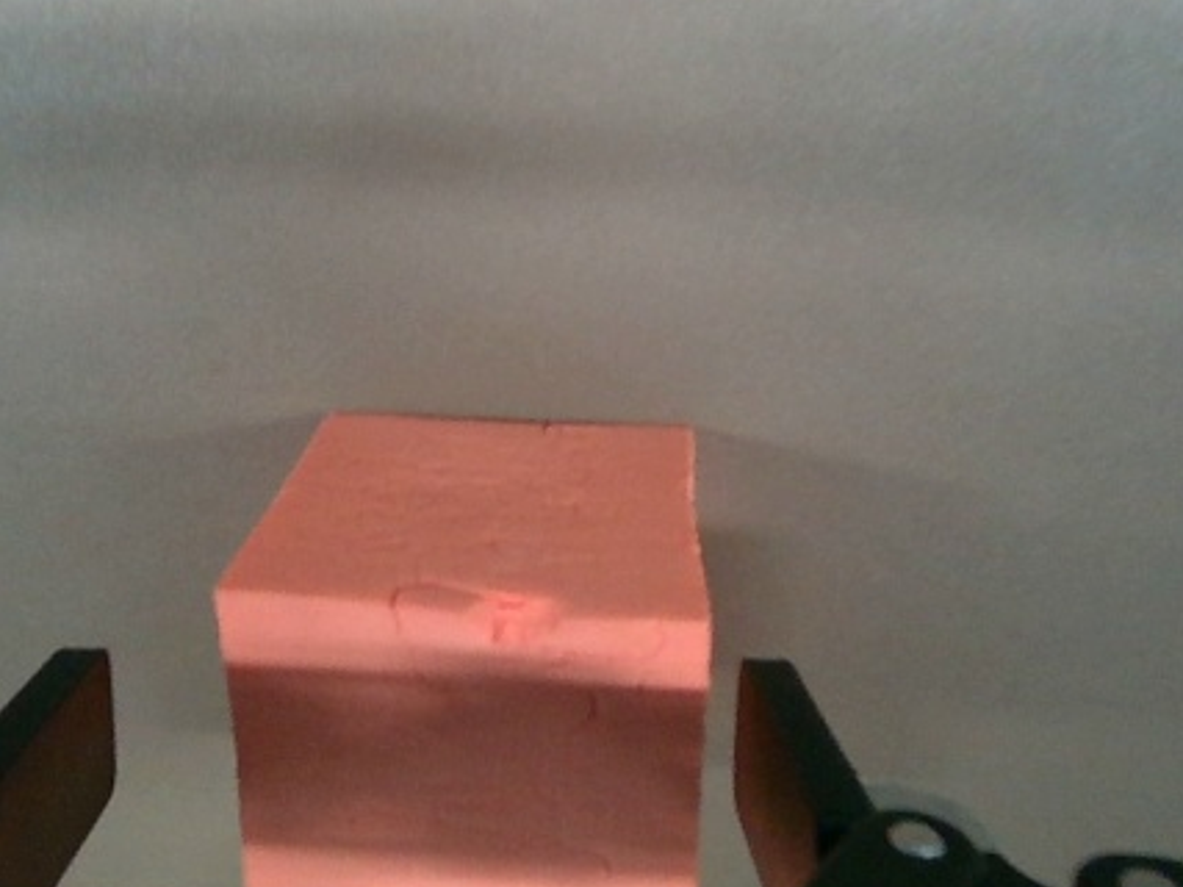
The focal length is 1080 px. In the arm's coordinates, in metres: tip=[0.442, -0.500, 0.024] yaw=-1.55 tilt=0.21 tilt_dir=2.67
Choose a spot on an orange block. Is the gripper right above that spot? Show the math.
Orange block: pixel (464, 708)
Going straight down, the gripper lands at: (426, 720)
Gap right in the image ≈ 0.011 m
Gap up in the image ≈ 0.025 m
Image right, in the arm's axes = (cos(yaw), sin(yaw)) = (cos(-1.55), sin(-1.55)) = (0.021, -1.000)
Image up, in the arm's axes = (-sin(yaw), cos(yaw)) = (1.000, 0.021)
Move = gap right × image right + gap up × image up = 0.011 × (0.021, -1.000) + 0.025 × (1.000, 0.021) = (0.025, -0.010) m
Goal = tip + move = (0.442, -0.500) + (0.025, -0.010) = (0.467, -0.510) m
Distance to move = √(0.025² + (-0.010)²) = 0.027 m
Lined up (within 0.02 m)? 0.027 ≥ 0.02, so no
